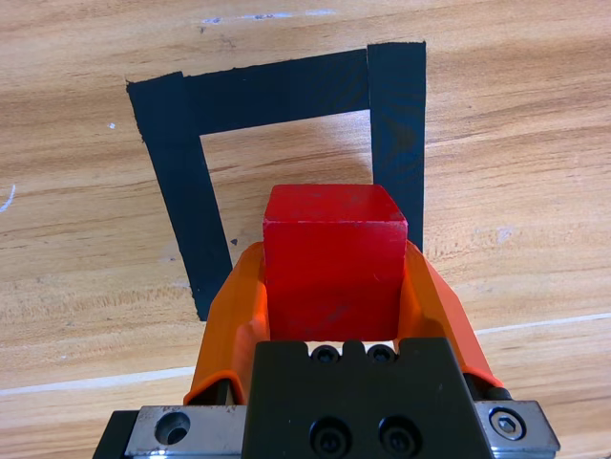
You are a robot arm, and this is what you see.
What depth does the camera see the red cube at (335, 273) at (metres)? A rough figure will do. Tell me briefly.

I'd estimate 0.11 meters.

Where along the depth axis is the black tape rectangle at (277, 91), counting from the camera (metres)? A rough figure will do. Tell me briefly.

It's roughly 0.13 meters from the lens.

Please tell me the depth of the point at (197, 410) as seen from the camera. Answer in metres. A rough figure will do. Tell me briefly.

Maybe 0.08 meters.

